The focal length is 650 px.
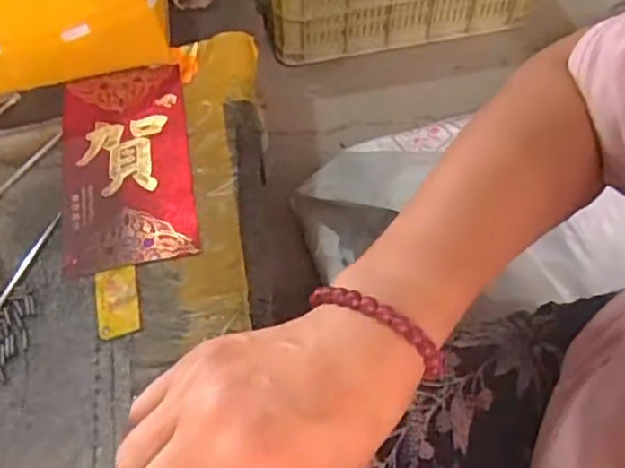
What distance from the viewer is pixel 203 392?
0.26 m

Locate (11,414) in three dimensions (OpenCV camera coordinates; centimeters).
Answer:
(-16.6, 10.0, 35.6)

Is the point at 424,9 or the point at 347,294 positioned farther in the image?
the point at 424,9

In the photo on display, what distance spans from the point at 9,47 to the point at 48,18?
0.04 m

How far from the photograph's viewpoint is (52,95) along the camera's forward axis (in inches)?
19.05

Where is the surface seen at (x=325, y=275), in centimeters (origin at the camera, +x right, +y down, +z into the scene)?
(1.9, 6.0, 94.3)

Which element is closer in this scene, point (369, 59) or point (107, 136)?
point (107, 136)

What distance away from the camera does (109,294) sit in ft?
1.28

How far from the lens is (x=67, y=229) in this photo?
418 millimetres

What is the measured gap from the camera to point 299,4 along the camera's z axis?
47.23 inches

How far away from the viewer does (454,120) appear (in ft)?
3.46

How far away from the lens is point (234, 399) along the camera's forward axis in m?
0.26

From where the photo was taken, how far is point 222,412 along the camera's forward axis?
253mm

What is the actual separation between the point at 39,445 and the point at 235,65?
0.29 meters

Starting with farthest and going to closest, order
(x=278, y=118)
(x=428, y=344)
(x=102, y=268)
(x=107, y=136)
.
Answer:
(x=278, y=118), (x=107, y=136), (x=102, y=268), (x=428, y=344)

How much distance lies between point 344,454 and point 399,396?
0.03 metres

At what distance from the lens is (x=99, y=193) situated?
42.9 cm

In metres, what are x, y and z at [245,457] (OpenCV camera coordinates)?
(-0.025, 0.085, 0.247)

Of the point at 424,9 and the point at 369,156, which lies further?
the point at 424,9

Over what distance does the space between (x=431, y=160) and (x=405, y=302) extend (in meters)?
0.64

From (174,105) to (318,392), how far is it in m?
0.28

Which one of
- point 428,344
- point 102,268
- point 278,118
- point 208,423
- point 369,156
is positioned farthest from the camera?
point 278,118

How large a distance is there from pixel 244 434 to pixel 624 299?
13.86 inches
